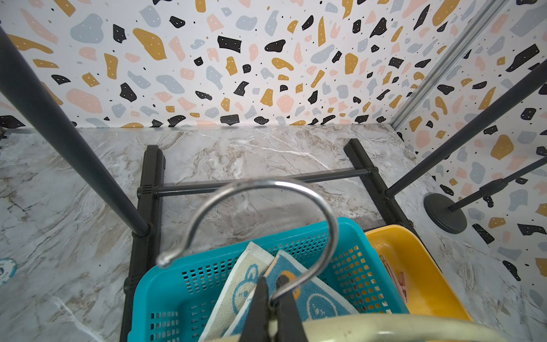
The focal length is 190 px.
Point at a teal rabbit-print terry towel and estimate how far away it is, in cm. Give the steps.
Pixel: (253, 262)
Edge pixels: (222, 289), (243, 303)
Span in the image = √((243 - 222)² + (303 - 289)²) = 25 px
Physical span ≈ 3.4 cm
Distance = focal length × physical span / span in the image = 190 × 3.4 / 25 = 25.8 cm
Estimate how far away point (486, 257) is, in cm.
49.2
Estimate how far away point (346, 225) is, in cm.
33.8
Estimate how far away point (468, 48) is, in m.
0.543
